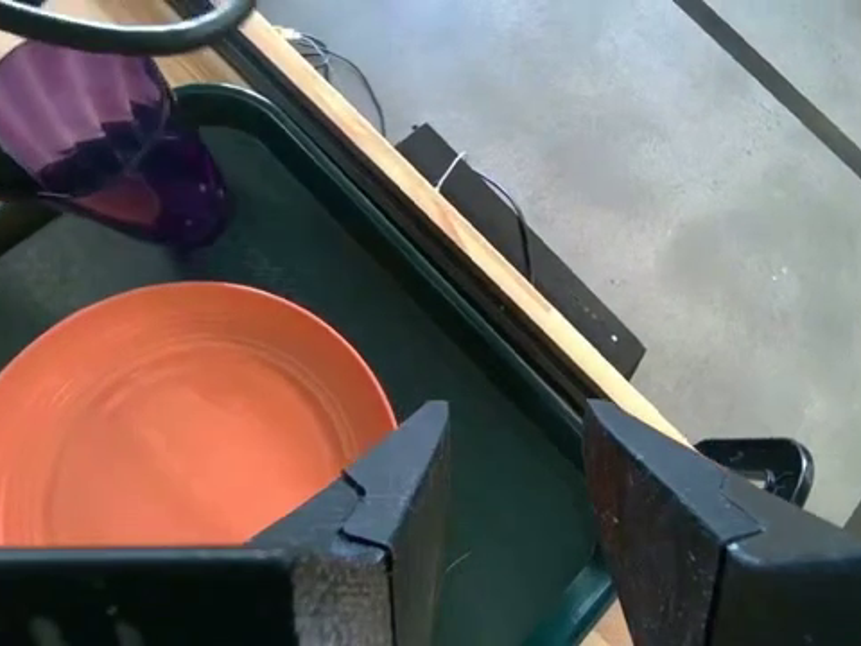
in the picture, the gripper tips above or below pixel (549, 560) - above
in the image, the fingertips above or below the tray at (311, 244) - below
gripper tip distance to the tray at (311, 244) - 0.327m
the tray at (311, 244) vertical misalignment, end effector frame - down: 0.034m
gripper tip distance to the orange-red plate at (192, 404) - 0.317m
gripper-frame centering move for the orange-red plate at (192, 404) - left: 0.185m; down: 0.120m
